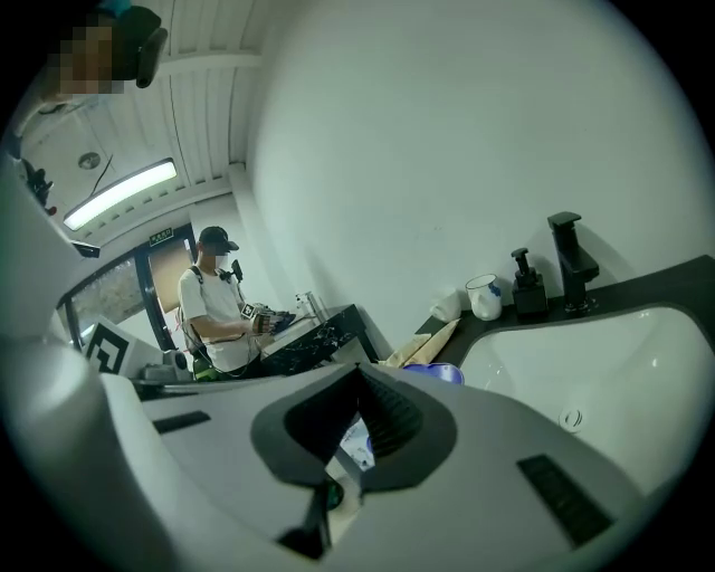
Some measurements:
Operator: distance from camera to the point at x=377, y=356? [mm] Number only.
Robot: 860
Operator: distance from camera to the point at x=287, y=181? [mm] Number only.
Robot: 880
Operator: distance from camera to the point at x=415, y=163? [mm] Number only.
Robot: 353
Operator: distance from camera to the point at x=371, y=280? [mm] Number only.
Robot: 672
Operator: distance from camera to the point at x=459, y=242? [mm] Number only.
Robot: 365
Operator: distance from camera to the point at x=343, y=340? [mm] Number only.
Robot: 761
